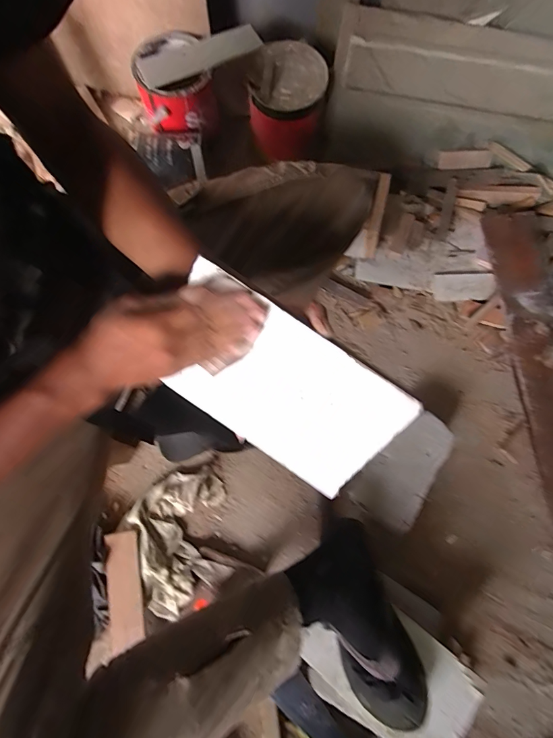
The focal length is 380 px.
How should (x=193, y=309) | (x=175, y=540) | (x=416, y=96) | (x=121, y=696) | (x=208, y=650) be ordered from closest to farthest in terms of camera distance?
(x=193, y=309), (x=121, y=696), (x=208, y=650), (x=175, y=540), (x=416, y=96)

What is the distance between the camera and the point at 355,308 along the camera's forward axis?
78.7cm

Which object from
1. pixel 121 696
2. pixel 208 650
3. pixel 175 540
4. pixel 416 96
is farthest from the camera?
pixel 416 96

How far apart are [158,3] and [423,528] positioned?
3.536 feet

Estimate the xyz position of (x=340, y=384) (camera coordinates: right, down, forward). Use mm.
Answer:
(61, 15, 367)

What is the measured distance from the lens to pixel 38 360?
36.8 centimetres

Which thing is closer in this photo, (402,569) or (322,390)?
(322,390)

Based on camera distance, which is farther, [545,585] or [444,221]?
[444,221]

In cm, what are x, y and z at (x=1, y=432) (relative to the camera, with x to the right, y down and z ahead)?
(-22.9, 5.2, 31.7)

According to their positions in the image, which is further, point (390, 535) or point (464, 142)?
point (464, 142)

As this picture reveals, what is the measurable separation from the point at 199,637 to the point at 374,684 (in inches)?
11.15

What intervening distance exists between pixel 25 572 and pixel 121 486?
341mm

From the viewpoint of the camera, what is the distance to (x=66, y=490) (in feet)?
1.27

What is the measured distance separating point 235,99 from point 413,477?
2.878 feet

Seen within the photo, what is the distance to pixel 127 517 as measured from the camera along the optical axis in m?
0.66

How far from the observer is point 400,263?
806 millimetres

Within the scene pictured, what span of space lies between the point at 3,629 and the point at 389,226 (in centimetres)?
85.3

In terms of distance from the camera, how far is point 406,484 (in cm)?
65.4

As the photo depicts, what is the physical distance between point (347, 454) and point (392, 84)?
74.1 centimetres

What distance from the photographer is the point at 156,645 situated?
1.351 feet

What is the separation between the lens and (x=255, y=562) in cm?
67.3

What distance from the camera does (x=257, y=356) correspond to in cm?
37.6

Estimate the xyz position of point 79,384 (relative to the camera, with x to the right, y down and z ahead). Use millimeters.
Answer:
(-174, 13, 336)
